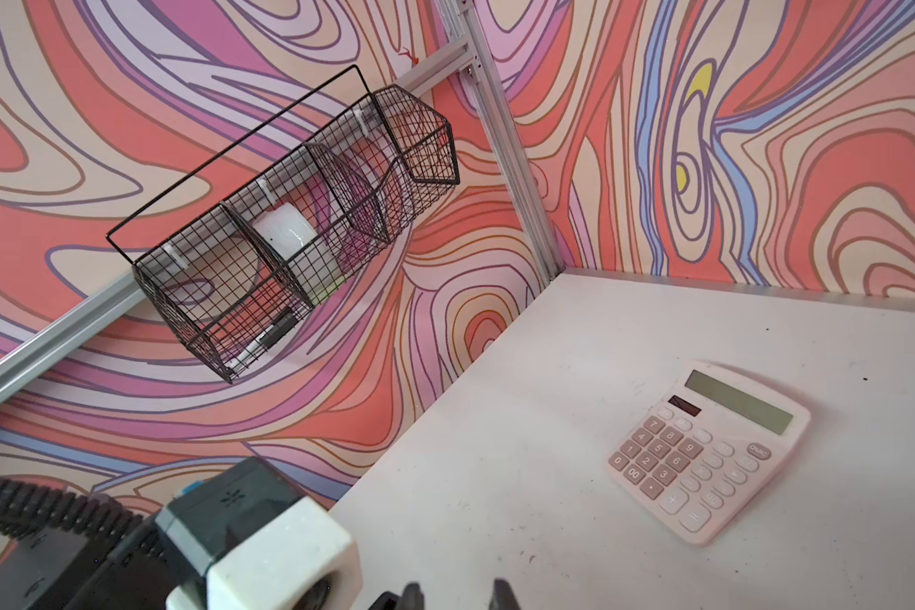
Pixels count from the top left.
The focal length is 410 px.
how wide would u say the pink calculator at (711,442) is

14.9 centimeters

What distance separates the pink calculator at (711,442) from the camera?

38.3 centimeters

